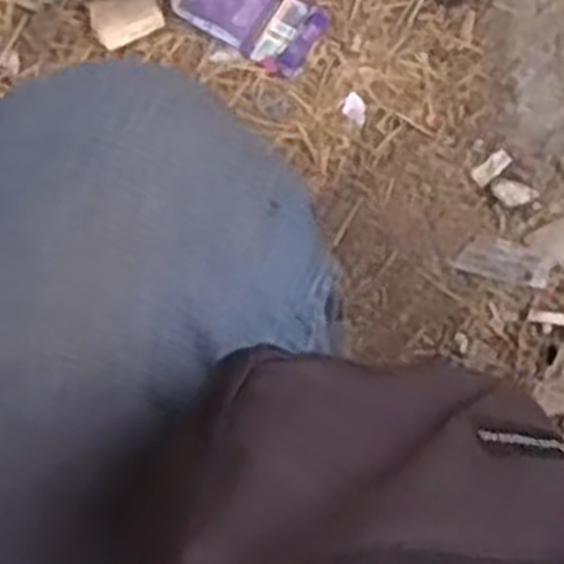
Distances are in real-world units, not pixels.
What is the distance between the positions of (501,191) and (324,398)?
51.6cm

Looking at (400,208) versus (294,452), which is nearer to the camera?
(294,452)

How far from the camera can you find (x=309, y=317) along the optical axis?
19.26 inches

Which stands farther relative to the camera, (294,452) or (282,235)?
(282,235)

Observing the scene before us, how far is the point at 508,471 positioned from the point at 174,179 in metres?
0.182

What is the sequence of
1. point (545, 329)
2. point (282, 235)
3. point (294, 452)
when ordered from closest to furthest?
1. point (294, 452)
2. point (282, 235)
3. point (545, 329)

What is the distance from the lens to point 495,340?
2.736 ft

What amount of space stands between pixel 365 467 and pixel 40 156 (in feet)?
0.655

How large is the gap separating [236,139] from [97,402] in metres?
0.125

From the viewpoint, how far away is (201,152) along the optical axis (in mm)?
461

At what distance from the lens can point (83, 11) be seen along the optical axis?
0.921 m

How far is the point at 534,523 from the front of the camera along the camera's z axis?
1.141 feet

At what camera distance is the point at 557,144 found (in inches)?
33.24

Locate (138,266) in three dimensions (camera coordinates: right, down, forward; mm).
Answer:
(-56, -7, 444)

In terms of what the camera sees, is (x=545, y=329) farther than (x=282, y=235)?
Yes

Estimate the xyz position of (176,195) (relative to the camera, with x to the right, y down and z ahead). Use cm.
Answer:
(-4.3, -3.6, 45.1)

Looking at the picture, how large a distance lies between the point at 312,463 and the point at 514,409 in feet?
0.304

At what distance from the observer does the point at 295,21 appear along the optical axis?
89.8cm

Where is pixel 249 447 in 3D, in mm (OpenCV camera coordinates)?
(-9, 50, 345)

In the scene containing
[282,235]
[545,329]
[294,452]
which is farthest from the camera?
[545,329]

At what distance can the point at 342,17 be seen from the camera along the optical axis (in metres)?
0.898

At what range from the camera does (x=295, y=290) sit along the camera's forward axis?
19.02 inches

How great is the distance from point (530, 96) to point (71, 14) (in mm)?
393
